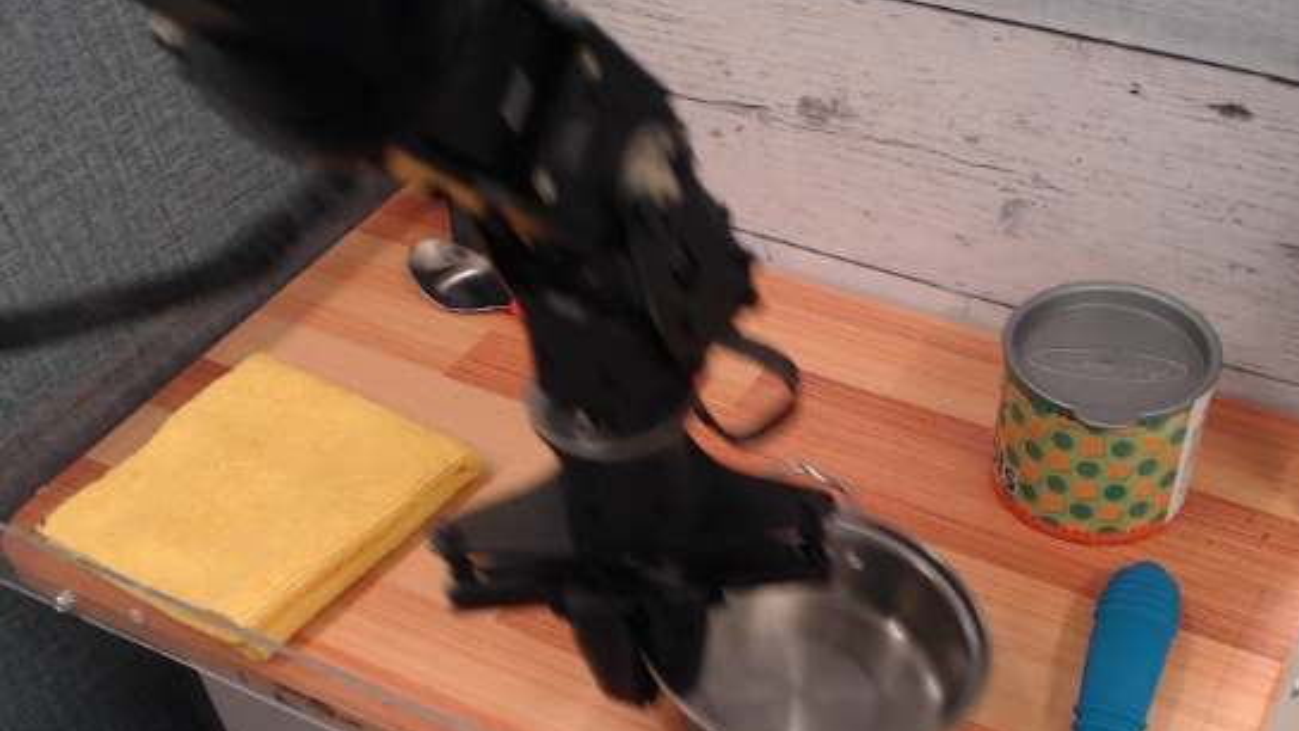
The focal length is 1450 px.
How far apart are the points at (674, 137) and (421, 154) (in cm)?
6.9
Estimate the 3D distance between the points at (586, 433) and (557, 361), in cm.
1.7
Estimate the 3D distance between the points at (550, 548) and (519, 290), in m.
0.078
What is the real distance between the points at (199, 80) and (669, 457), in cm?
13.9
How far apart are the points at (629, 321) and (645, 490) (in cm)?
5.6
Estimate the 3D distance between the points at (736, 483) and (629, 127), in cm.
12.6
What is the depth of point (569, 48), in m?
0.251
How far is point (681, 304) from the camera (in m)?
0.307
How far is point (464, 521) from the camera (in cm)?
37.3
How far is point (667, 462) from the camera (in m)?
0.343
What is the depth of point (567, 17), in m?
0.246
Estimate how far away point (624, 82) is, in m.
0.265
